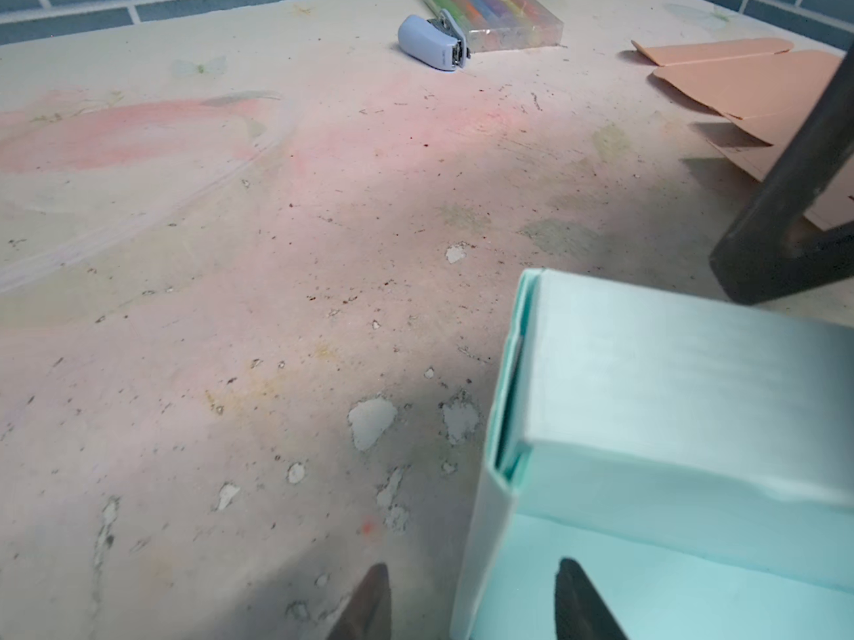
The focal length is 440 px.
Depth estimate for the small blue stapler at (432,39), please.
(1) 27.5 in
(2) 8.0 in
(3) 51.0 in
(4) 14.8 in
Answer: 4
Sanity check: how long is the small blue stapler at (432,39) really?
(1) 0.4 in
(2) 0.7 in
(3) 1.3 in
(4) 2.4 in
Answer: 4
